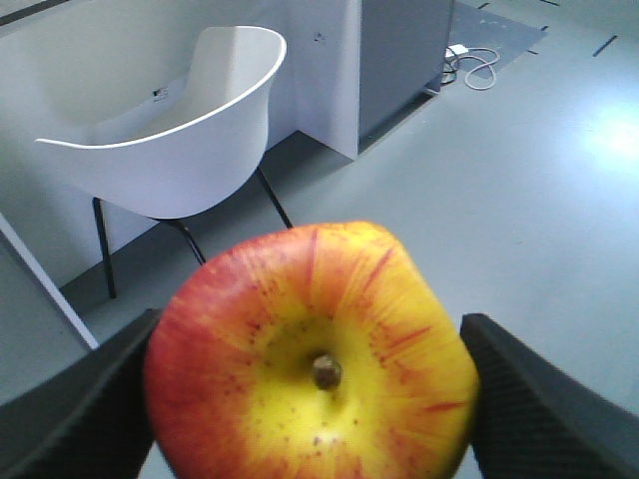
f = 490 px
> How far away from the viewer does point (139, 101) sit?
Estimated at 134.6 cm.
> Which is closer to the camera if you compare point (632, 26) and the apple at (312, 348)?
The apple at (312, 348) is nearer the lens.
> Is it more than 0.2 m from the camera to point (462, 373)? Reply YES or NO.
NO
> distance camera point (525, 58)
Maybe 242.8 cm.
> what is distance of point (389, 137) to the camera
That's 202.9 cm.
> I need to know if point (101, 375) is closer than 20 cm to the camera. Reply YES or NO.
YES
